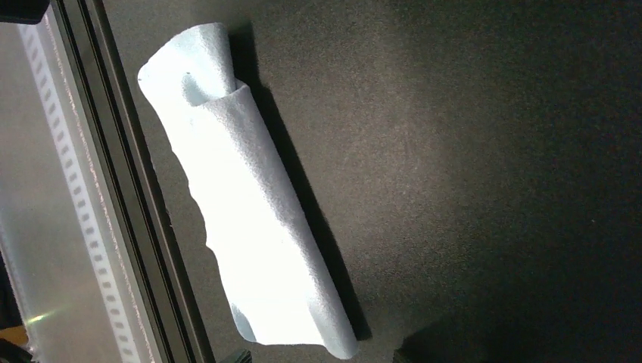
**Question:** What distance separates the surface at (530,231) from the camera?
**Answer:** 7.9 cm.

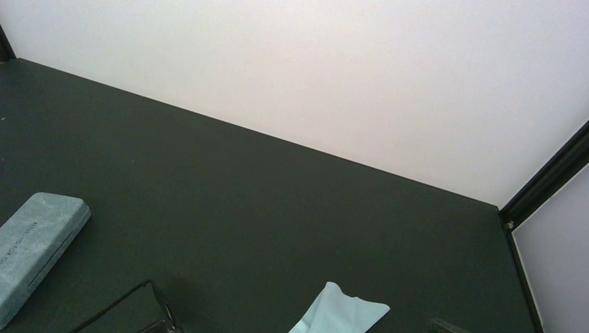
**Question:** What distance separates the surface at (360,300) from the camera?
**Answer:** 38.7 cm.

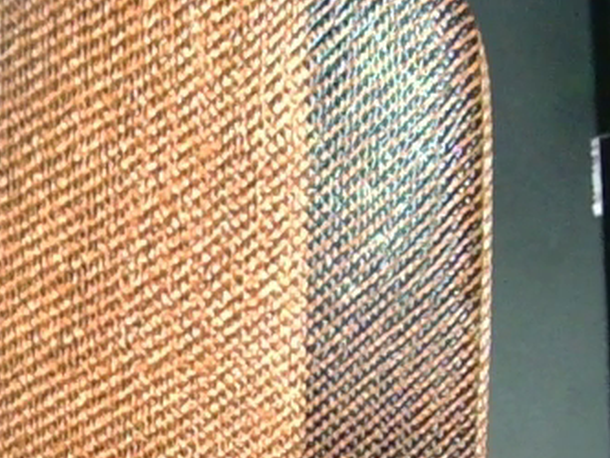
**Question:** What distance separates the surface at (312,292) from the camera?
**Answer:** 7.4 cm.

